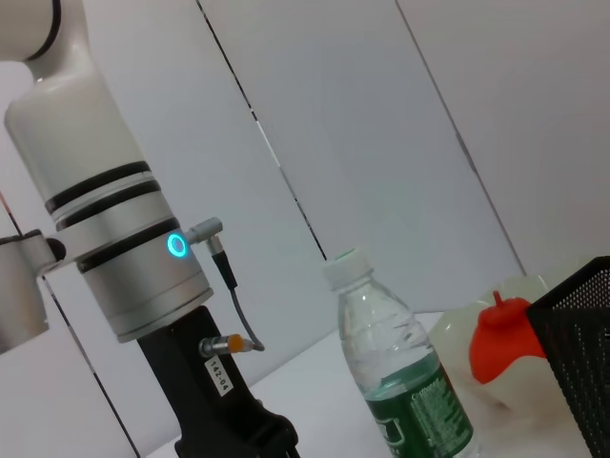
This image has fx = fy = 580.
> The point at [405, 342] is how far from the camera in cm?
Around 38.3 centimetres
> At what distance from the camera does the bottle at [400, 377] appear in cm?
Around 38.0 centimetres
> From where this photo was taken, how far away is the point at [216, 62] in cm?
Around 96.0 centimetres
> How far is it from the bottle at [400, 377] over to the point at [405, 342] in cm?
Around 2.3 centimetres
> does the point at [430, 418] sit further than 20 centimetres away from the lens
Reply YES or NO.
YES
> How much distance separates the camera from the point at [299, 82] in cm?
Around 83.6 centimetres
